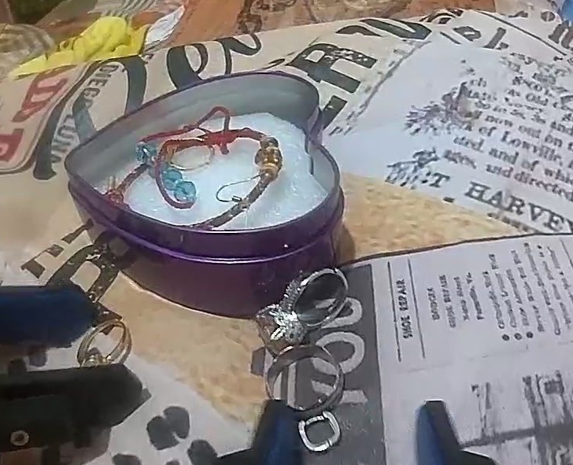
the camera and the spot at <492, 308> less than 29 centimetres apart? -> Yes.
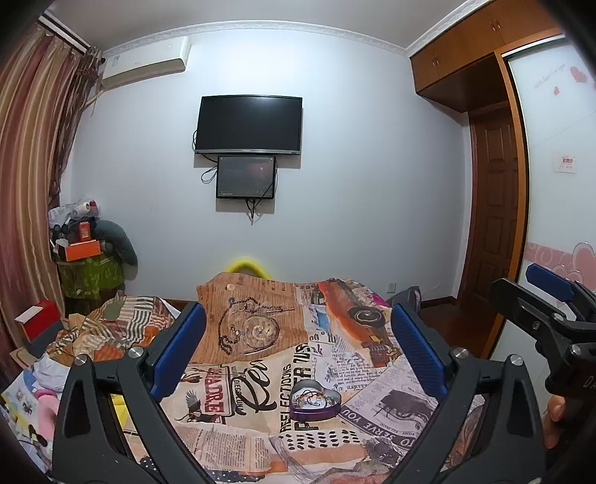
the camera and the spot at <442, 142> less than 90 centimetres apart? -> No.
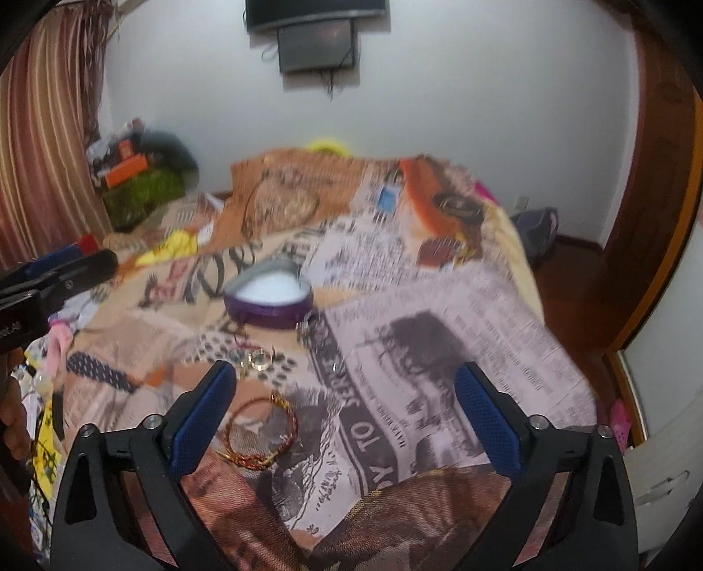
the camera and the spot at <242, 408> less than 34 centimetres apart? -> Yes.
